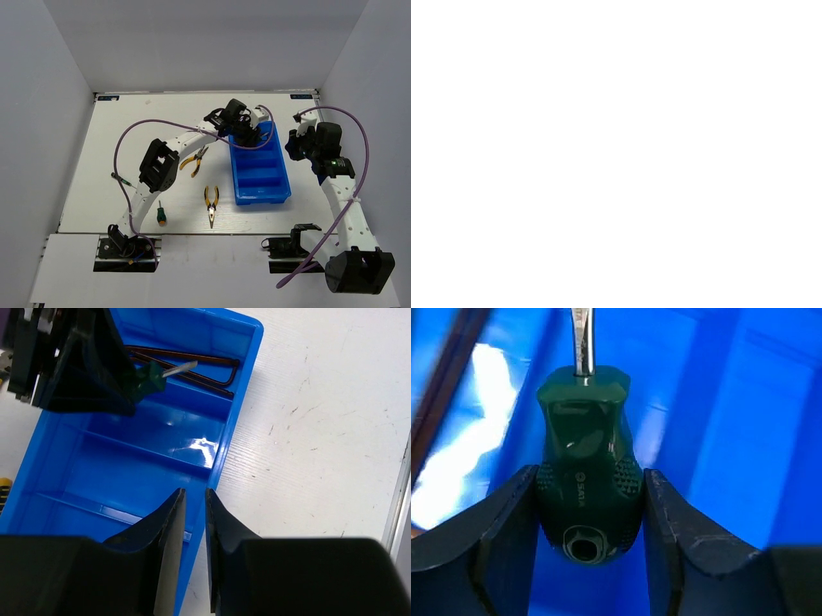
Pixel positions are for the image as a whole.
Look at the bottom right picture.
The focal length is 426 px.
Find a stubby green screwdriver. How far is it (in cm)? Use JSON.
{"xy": [586, 459], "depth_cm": 11.8}
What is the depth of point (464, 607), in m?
0.07
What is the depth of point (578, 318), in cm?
11.0
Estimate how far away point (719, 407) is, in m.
0.20
